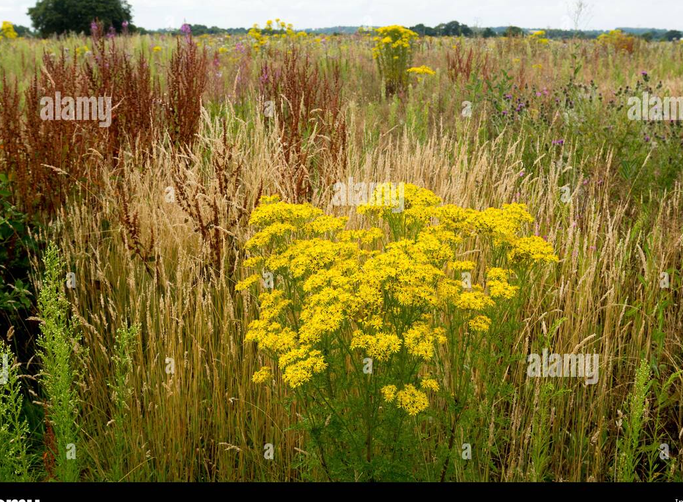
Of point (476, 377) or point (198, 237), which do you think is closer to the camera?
point (476, 377)

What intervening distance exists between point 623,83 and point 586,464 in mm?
6828

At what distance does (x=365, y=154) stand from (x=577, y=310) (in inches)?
87.0

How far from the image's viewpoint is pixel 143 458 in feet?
8.84

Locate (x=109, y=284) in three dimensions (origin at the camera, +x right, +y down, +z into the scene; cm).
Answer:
(-123, 17, 343)

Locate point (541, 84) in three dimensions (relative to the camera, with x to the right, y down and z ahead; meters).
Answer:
(2.61, -2.18, 8.11)

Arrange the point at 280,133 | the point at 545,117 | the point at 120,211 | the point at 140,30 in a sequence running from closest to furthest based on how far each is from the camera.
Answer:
the point at 120,211
the point at 280,133
the point at 545,117
the point at 140,30

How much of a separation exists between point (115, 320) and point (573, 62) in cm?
734

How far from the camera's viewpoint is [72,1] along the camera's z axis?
26.6m

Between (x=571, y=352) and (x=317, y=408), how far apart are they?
4.63 ft

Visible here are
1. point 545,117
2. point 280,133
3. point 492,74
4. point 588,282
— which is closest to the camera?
point 588,282

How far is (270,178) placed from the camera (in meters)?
3.79

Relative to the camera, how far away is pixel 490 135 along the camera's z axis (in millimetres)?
5999

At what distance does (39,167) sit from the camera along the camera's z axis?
12.8 feet

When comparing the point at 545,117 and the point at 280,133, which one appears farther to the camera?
the point at 545,117

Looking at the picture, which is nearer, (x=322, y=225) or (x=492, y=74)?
(x=322, y=225)

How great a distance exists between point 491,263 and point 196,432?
1.54m

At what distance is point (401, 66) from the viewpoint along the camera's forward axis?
8.93 m

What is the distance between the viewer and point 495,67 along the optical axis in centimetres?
963

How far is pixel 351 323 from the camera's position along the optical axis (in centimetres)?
251

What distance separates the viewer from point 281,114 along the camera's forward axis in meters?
5.22

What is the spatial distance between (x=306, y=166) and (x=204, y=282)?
44.9 inches

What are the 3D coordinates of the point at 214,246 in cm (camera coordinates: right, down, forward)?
(-66, -2, 333)
